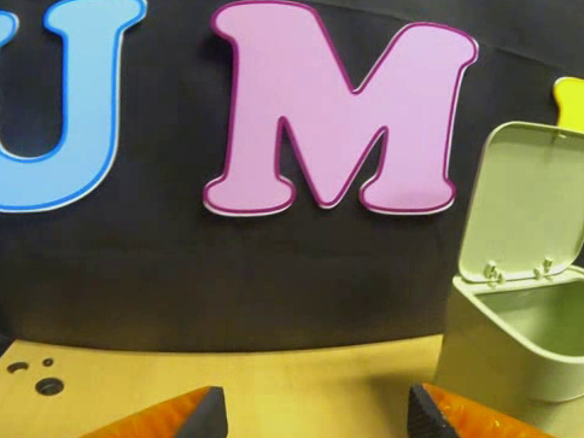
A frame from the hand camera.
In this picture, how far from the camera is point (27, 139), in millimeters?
Close to 390 mm.
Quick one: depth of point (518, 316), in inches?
Estimated at 16.4 in.
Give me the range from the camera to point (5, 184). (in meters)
0.402 m, roughly.
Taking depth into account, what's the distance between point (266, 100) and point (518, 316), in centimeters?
That's roughly 44.0 cm.
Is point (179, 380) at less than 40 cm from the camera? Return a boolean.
False
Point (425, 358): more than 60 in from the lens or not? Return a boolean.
False
